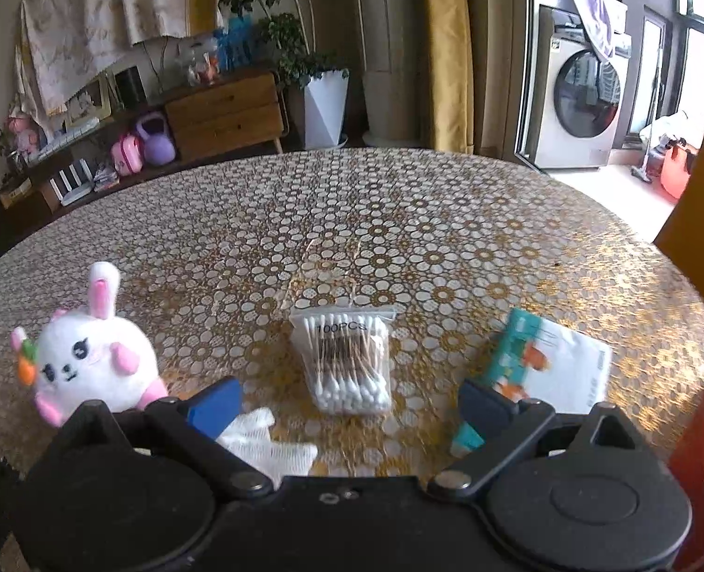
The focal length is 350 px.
(1) If you measured straight from the spot at (x=207, y=308) to the spot at (x=204, y=70) with a ruler, what would you get?
Solution: 59.4 in.
(2) Quick one: depth of the spot at (x=604, y=214)?
Solution: 13.6 in.
(3) Does the gap between the lens and the spot at (x=310, y=121) exceed 100 in? (yes/no)
Solution: No.
(4) What's the distance to the spot at (x=204, y=70) from the camera position?
Solution: 49.8 in.
(5) How far away from the viewer does the spot at (x=174, y=252) sit?
Solution: 14.2 in.
(6) depth from camera for the spot at (x=505, y=336)
Solution: 8.6 in.
(7) Let me know the depth of the spot at (x=207, y=308).
Solution: 11.5 in.
(8) What depth does the camera see the spot at (x=425, y=285) at?
Solution: 11.3 in.
